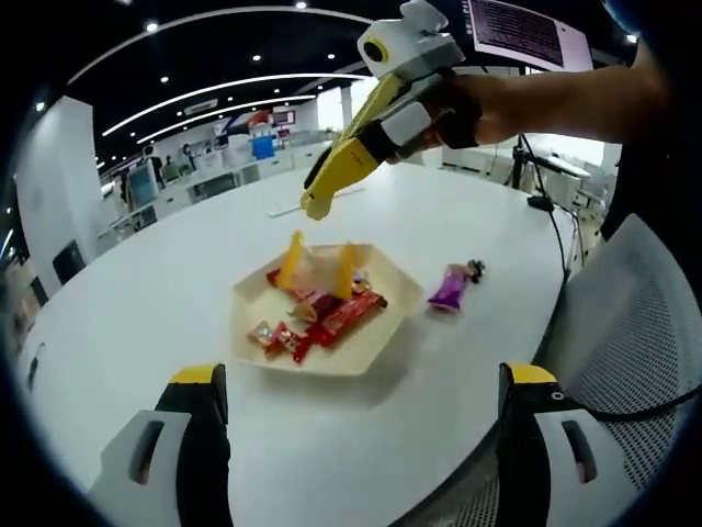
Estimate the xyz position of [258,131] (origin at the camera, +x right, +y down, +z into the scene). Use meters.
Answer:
(-2.560, -3.408, 4.714)

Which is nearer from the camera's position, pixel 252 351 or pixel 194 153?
pixel 252 351

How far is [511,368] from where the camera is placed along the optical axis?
86mm

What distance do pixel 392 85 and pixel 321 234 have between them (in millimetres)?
317

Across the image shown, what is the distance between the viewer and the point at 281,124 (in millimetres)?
4366

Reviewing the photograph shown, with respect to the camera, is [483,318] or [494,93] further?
[483,318]

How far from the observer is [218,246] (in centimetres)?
43.4

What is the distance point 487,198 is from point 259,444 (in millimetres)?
723

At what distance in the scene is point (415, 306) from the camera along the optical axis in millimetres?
257

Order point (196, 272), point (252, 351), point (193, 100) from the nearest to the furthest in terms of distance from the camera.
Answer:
point (252, 351) < point (196, 272) < point (193, 100)

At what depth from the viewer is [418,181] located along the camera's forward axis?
73.6 cm

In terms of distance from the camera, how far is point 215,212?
66.8cm

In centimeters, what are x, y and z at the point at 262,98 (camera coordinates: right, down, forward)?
(-290.1, -501.7, 511.7)

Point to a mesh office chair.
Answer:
(642, 329)

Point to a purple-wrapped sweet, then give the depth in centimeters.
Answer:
[452, 294], 24.9 centimeters

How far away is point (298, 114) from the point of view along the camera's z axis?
5789mm

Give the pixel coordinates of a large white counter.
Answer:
[132,318]

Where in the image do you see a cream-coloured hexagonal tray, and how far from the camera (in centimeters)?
[357,351], 20.6 centimeters

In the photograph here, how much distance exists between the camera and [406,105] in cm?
12.4

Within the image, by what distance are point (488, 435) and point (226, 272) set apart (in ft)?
1.353

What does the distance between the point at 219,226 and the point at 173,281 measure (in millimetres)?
249
